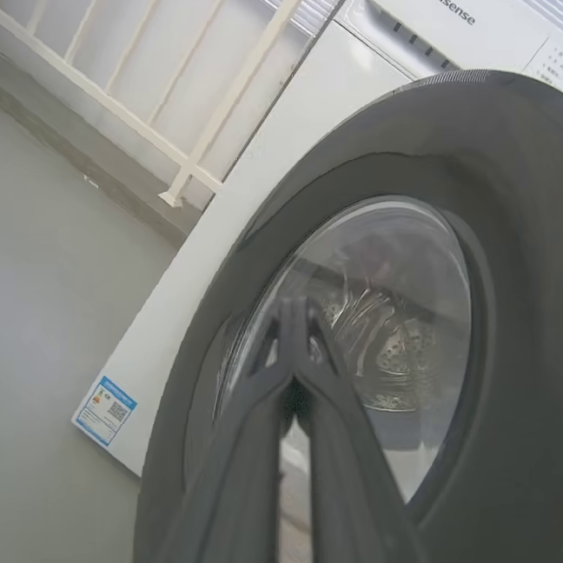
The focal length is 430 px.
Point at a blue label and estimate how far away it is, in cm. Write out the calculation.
Position in the image: (105, 411)
Endpoints: (87, 399), (123, 424)
Span in pixels = sqrt((123 - 87)^2 + (424 - 399)^2) = 44 px
Physical span ≈ 7.2 cm
Depth = focal length * physical span / span in pixels = 430 * 7.2 / 44 = 70.4 cm
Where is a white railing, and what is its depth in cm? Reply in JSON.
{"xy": [136, 123], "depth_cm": 157.8}
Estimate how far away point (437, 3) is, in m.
0.476
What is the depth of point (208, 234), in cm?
57.7
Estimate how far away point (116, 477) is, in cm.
69.8
